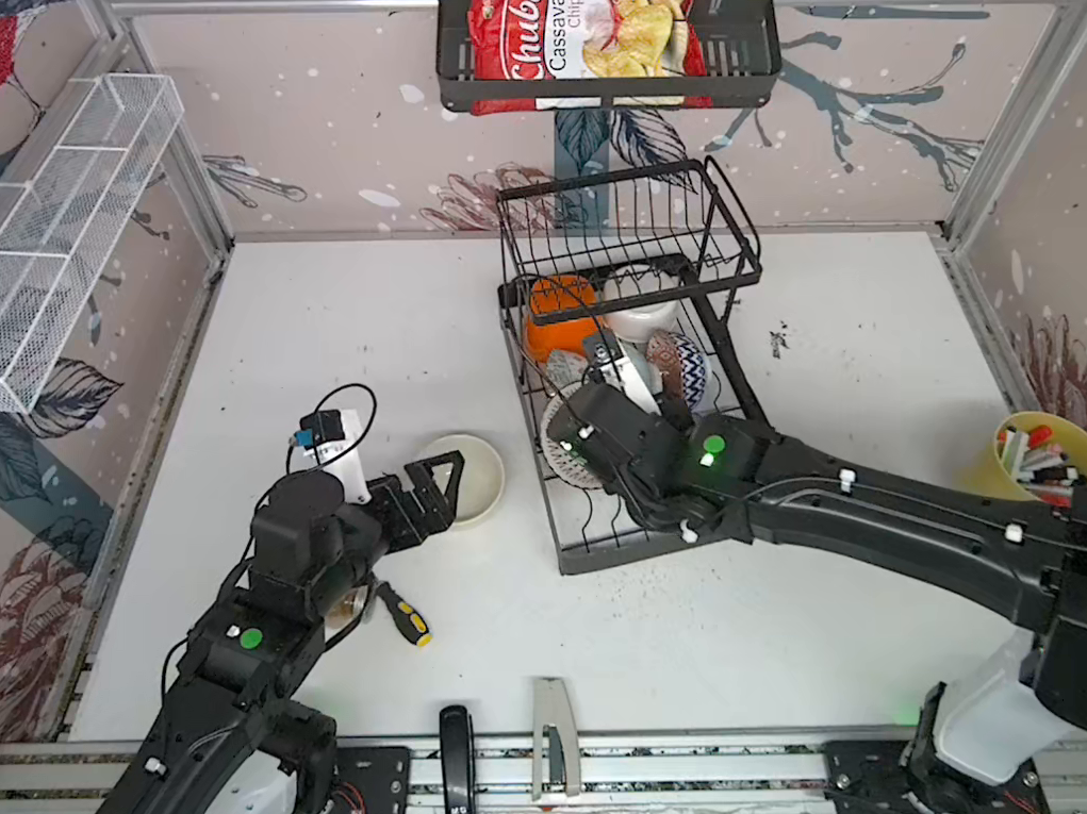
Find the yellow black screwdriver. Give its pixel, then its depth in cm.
(408, 620), 83.5 cm
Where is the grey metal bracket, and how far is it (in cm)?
(550, 701), 77.8 cm
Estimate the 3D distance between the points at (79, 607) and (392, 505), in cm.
50.8
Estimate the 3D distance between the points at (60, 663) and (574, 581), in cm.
58.8
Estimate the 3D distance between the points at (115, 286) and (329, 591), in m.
0.60
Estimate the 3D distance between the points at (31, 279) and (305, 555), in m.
0.43
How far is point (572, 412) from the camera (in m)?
0.61
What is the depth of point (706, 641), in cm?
84.7
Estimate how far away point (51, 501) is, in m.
0.87
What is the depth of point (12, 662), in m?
0.80
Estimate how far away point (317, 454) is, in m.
0.69
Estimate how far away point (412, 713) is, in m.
0.81
